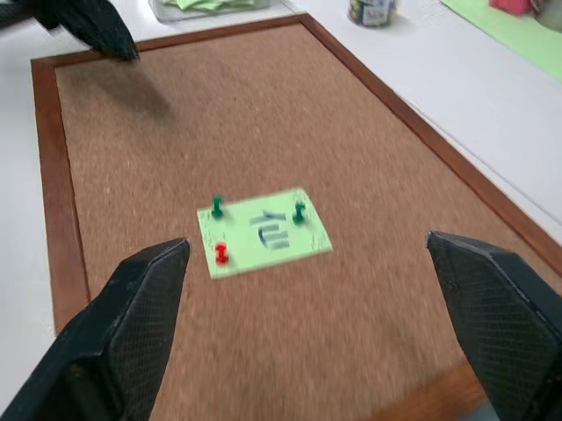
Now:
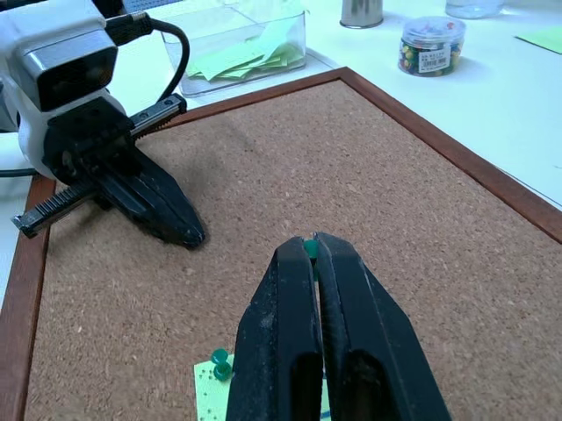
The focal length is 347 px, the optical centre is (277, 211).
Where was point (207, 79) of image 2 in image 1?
[181, 8]
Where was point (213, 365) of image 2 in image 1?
[211, 210]
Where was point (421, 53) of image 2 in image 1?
[365, 7]
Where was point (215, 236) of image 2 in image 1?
[203, 135]
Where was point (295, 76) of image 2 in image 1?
[262, 16]
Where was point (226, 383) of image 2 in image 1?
[219, 220]
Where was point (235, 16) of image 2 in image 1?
out of view
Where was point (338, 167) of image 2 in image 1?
[296, 94]
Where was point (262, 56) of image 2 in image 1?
out of view
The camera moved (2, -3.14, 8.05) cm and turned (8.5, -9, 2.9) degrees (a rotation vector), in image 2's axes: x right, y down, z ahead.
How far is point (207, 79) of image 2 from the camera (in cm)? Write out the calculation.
Match in image 1: (181, 8)
Lens distortion: small
With the camera's turn undone = (181, 8) rotated by (-8.5, 9, -2.9) degrees = (234, 80)
Disparity in x = 234 − 207 = 27 px
Pixels from centre = 234 − 277 = -43 px
Depth = (focal length × move right − pixels from centre × move ahead) ÷ disparity = (347 × 2 − (-43) × 8.05) ÷ 27 = (694 − (-346.15)) ÷ 27 = 1040.15 ÷ 27 = 38.5 cm
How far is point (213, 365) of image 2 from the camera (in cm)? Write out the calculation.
Match in image 1: (211, 210)
Lens distortion: small
With the camera's turn undone = (211, 210) rotated by (-8.5, 9, -2.9) degrees = (267, 263)
Disparity in y = 263 − 365 = -102 px
Pixels from centre = 263 − 211 = 52 px
Depth = (focal length × move down − pixels from centre × move ahead) ÷ disparity = (347 × (-3.14) − 52 × 8.05) ÷ (-102) = (-1089.58 − 418.6) ÷ (-102) = -1508.18 ÷ (-102) = 14.8 cm
